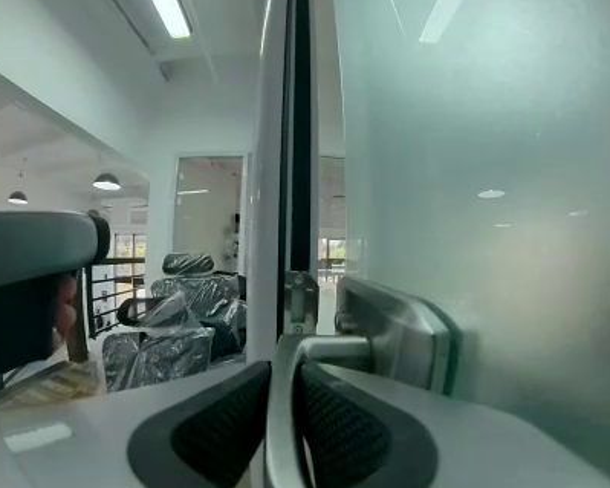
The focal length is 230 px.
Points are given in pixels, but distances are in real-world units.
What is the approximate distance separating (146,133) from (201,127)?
873 mm

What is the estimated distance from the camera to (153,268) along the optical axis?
288.5 centimetres

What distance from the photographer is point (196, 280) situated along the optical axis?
4.550 feet

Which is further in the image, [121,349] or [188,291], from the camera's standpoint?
[188,291]

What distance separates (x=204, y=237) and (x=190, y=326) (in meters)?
2.26

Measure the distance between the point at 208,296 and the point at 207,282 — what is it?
95 mm

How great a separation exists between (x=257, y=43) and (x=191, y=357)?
3561 millimetres

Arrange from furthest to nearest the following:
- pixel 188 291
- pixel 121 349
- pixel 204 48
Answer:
1. pixel 204 48
2. pixel 188 291
3. pixel 121 349

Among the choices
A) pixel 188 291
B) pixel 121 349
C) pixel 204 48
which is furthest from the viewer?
pixel 204 48

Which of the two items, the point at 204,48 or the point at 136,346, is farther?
the point at 204,48

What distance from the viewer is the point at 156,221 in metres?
2.87

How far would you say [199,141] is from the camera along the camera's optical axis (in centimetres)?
293.4

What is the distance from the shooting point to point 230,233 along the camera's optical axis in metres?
3.04

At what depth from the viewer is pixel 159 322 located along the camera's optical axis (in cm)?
93.2

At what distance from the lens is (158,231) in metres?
2.87

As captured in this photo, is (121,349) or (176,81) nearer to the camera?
(121,349)

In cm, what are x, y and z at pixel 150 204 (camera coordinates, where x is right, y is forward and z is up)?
(-216.3, 285.4, 57.5)

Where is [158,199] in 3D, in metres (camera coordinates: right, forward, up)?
(-2.042, 2.866, 0.634)

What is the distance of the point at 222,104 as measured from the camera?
2960mm

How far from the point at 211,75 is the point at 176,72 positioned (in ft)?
1.96

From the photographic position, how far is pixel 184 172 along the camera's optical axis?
2951mm

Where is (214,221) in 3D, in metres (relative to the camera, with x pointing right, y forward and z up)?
(-1.227, 3.012, 0.319)

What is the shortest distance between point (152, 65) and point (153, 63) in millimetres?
44
